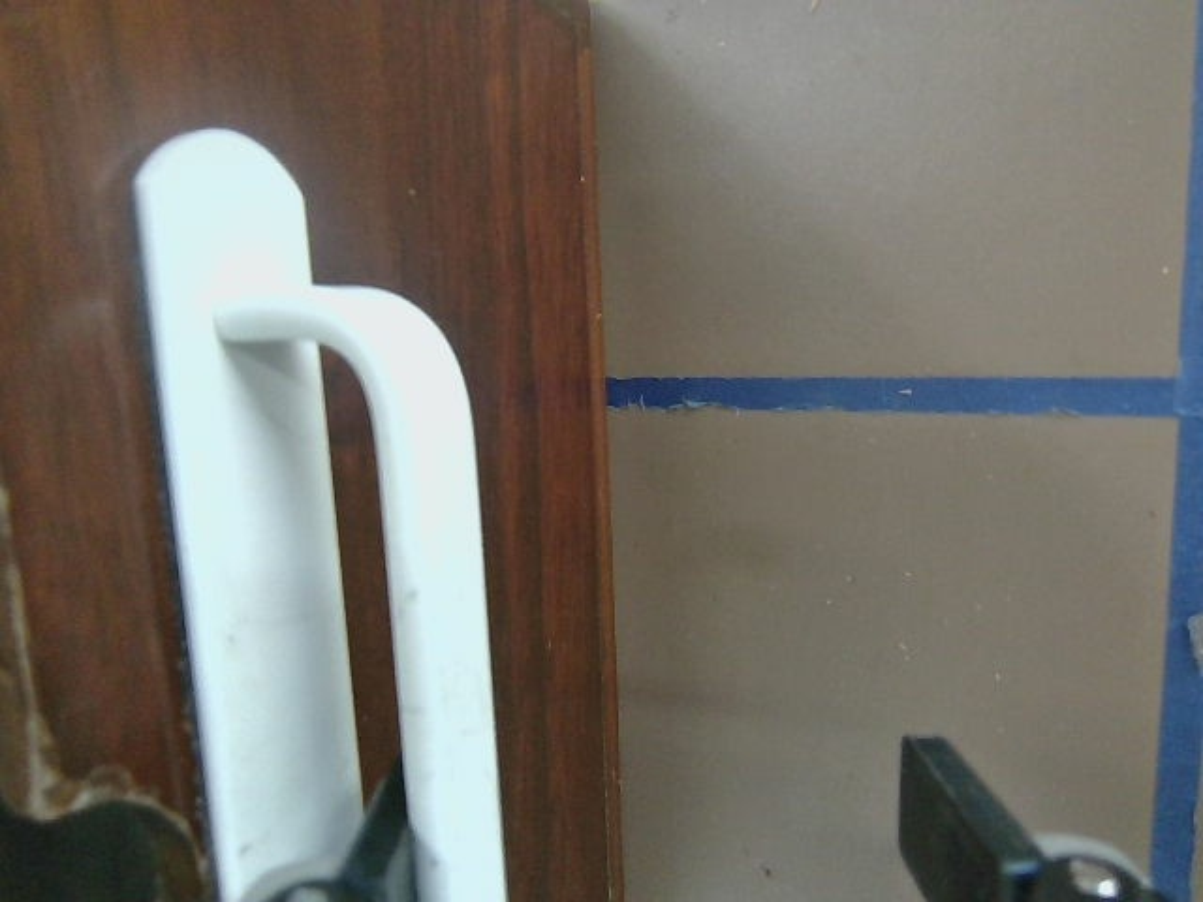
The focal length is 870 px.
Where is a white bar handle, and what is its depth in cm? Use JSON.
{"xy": [239, 318], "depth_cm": 11.2}
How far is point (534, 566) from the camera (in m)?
0.229
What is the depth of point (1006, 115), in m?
0.218
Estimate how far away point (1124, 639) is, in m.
0.223
